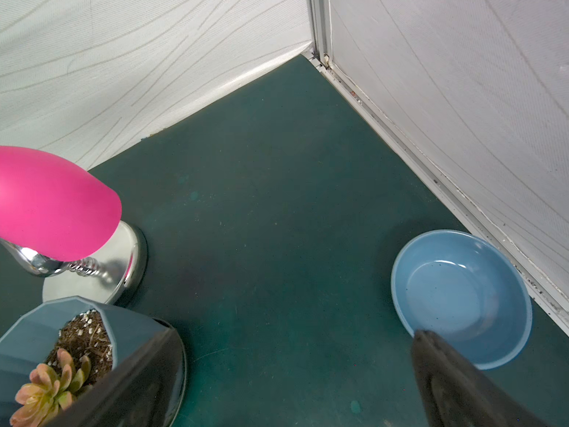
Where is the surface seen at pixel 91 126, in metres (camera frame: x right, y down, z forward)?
(-0.348, -0.148, 0.441)

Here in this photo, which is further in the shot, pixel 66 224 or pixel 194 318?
pixel 194 318

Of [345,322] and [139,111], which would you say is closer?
[345,322]

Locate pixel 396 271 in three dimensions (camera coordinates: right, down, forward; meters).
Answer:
(0.120, 0.057, 0.263)

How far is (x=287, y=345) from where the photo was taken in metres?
0.290

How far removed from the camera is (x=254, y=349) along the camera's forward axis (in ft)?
0.967

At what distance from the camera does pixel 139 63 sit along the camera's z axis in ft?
1.327

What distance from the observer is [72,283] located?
1.132ft

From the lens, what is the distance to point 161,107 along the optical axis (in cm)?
46.7

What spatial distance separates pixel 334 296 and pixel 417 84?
0.945 ft

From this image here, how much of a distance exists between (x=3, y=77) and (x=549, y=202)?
0.707 m

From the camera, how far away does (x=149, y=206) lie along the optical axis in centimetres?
41.2

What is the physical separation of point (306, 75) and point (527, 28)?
33.2cm

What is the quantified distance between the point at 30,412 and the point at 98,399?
22.8 cm

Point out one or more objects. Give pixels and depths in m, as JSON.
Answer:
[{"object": "blue bowl", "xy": [460, 296], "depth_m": 0.270}]

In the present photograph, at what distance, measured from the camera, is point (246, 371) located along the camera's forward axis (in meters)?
0.287

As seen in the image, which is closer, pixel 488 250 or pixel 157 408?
pixel 157 408

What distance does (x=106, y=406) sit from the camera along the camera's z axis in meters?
0.064
